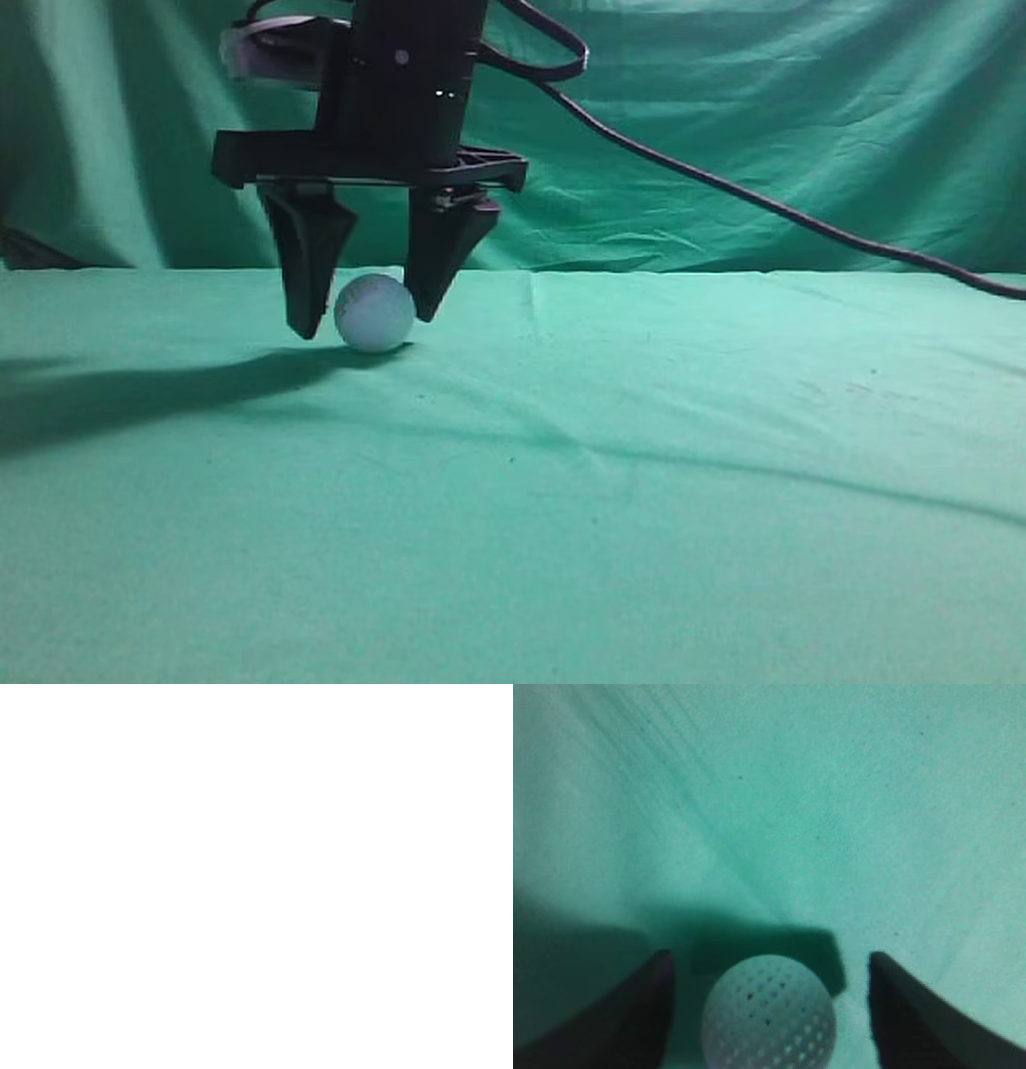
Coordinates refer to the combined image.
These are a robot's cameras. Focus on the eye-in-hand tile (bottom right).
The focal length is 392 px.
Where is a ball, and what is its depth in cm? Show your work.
Position in the image: (769, 1014)
Opposite edges: (703, 1011), (834, 1011)
Size in pixels = 834 − 703 = 131 px
Real size ≈ 4.2 cm
Depth = focal length × real size ÷ size in pixels = 392 × 4.2 ÷ 131 = 12.6 cm
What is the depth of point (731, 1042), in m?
0.117
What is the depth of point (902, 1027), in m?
0.090
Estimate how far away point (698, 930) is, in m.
0.152
